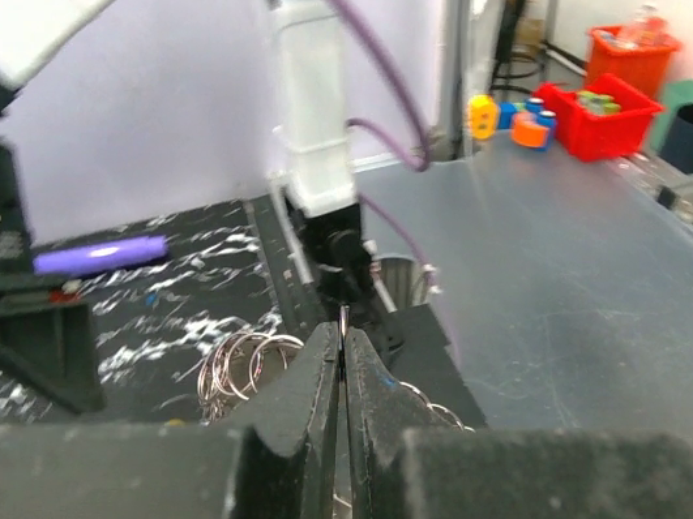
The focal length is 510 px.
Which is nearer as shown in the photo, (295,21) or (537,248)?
(295,21)

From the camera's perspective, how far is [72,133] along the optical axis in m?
0.671

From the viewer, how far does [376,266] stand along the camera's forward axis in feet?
2.119

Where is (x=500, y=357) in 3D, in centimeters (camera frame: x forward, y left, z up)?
(52.7, -16.0, -10.2)

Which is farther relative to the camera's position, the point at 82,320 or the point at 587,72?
the point at 587,72

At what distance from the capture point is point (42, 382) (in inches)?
13.41

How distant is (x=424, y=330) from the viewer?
56.0 centimetres

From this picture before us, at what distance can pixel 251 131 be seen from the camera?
0.750 meters

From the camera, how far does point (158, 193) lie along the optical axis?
0.759 meters

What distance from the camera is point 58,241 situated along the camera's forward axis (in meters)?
0.733

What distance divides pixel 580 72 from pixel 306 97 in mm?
2779

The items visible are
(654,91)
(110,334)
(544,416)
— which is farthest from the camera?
(654,91)

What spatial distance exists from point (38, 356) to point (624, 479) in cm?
38.5

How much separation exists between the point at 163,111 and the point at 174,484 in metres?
0.731

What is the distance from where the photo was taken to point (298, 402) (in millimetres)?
88

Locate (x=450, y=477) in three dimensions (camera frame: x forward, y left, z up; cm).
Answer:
(3.8, -0.8, -1.6)

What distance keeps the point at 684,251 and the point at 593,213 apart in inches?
4.74

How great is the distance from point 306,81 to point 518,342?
0.341 metres

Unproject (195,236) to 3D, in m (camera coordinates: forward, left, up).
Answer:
(0.713, 0.210, 0.031)

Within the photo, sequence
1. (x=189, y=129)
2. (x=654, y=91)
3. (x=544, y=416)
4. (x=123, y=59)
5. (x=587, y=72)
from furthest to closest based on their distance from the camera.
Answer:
(x=587, y=72) > (x=654, y=91) > (x=189, y=129) > (x=123, y=59) > (x=544, y=416)

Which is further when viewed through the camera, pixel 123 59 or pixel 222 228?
pixel 222 228

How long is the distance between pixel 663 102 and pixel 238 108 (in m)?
2.285

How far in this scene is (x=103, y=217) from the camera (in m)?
0.753
